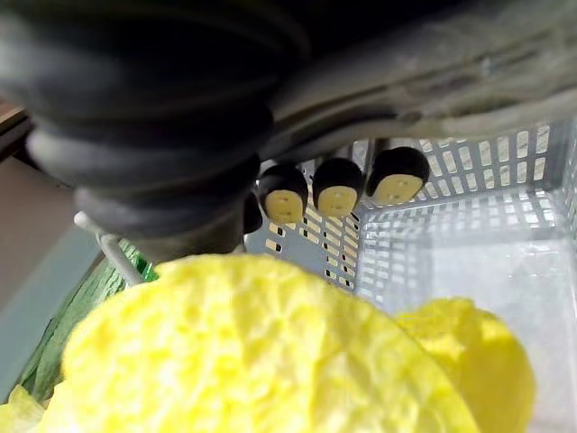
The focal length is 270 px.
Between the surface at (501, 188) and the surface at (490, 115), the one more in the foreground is the surface at (490, 115).
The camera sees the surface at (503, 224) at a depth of 298 millimeters.
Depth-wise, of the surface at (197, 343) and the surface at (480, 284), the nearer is the surface at (197, 343).
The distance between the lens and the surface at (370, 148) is 94 millimeters.
